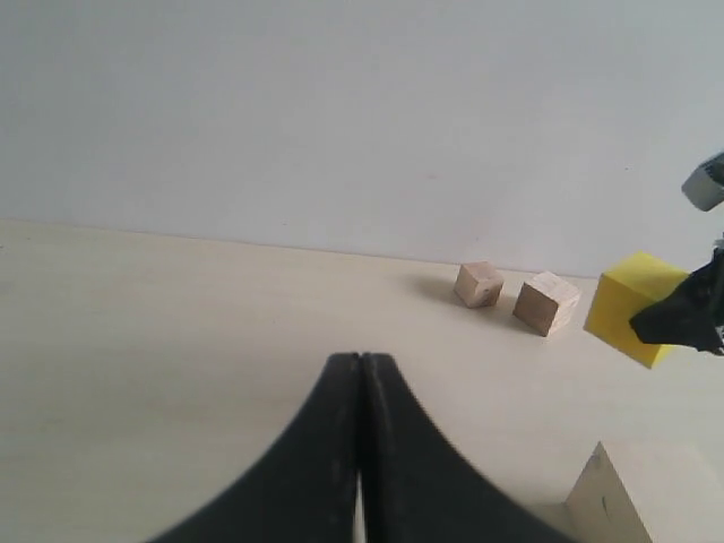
For a two-finger grasp, how wide is the small wood cube seen at (549,299) in mm?
68 mm
What's the camera's distance to the small wood cube seen at (549,299) in mm?
637 mm
